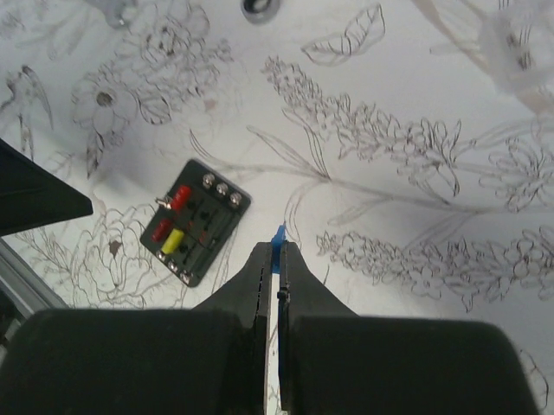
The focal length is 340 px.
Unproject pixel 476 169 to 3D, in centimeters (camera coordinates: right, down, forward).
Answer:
(12.6, -2.6, 21.5)

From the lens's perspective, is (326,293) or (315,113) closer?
(326,293)

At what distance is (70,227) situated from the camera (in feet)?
1.091

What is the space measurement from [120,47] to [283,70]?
0.191 metres

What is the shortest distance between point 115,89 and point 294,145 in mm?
208

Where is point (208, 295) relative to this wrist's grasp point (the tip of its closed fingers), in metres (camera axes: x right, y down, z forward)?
(-0.051, 0.050, 0.119)

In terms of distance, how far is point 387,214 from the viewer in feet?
0.755

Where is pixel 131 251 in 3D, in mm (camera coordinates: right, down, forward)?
(-132, 37, 301)

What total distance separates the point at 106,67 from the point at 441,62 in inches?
12.62

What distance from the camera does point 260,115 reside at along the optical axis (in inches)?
10.91

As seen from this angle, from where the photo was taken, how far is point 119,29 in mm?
355

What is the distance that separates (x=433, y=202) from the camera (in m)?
0.221

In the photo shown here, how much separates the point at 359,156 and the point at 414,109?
49 mm

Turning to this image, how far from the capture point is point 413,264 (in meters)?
0.219

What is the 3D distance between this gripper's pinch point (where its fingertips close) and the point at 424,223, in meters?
0.123

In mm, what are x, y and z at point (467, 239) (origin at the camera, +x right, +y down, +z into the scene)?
(117, 19, 211)

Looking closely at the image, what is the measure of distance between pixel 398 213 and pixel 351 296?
0.064m

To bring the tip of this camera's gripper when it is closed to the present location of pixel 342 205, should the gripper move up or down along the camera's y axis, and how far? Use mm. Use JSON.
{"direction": "up", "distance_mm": 21}

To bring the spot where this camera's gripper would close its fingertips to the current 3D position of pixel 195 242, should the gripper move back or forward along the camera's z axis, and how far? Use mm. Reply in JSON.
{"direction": "forward", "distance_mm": 107}

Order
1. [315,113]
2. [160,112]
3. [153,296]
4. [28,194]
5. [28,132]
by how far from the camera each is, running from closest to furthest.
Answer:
[28,194] → [315,113] → [153,296] → [160,112] → [28,132]

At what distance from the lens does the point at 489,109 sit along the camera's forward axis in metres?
0.218

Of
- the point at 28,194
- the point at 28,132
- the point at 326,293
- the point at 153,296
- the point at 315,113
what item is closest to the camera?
the point at 326,293

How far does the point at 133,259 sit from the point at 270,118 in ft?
0.560

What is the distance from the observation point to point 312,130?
259 mm

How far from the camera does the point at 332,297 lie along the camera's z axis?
3.38 inches

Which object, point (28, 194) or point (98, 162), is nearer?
point (28, 194)
